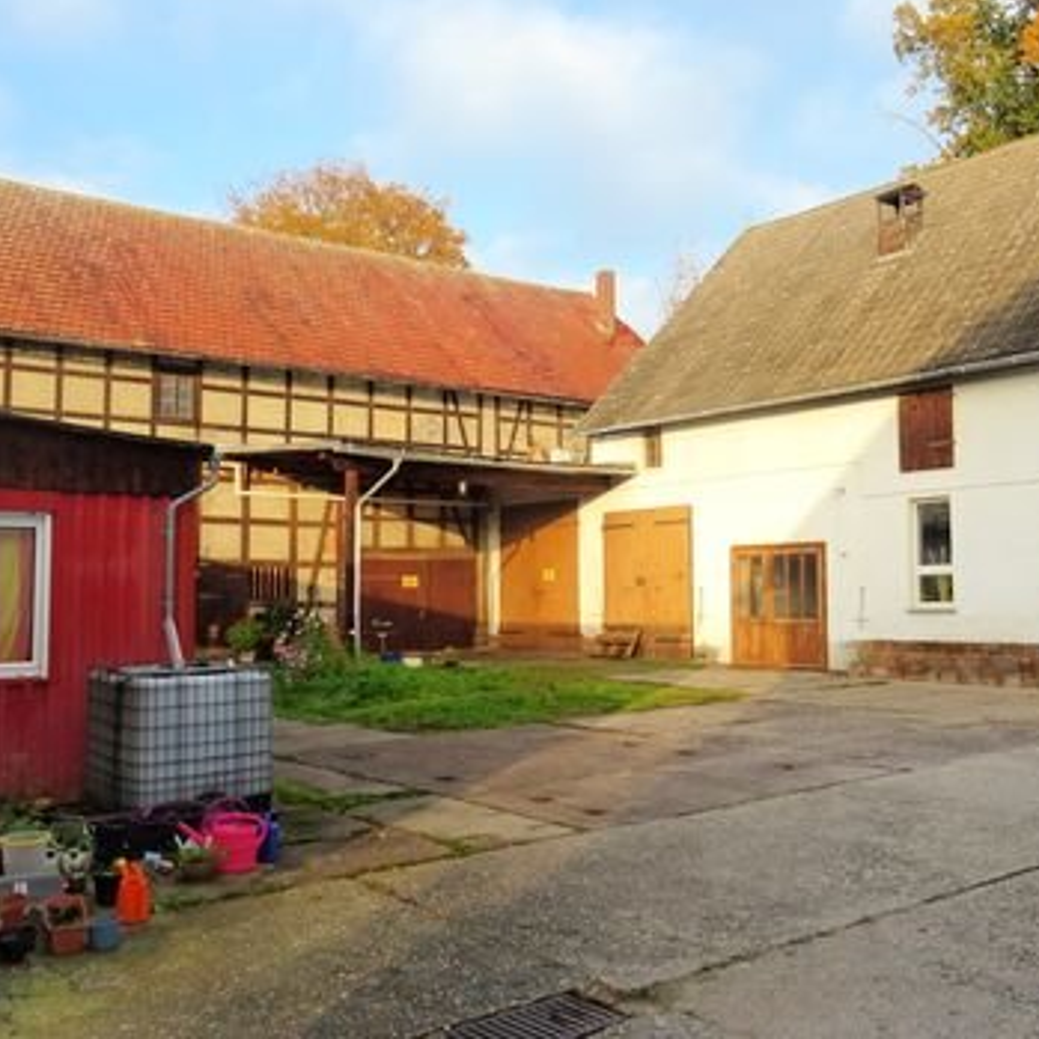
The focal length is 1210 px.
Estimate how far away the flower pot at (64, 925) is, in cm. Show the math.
Opposite edges: (66, 893), (66, 956)
Real size ≈ 25.6 cm
Size in pixels = 956 − 893 = 63 px
Distance = focal length × real size ÷ size in pixels = 1210 × 25.6 ÷ 63 = 491.7 cm
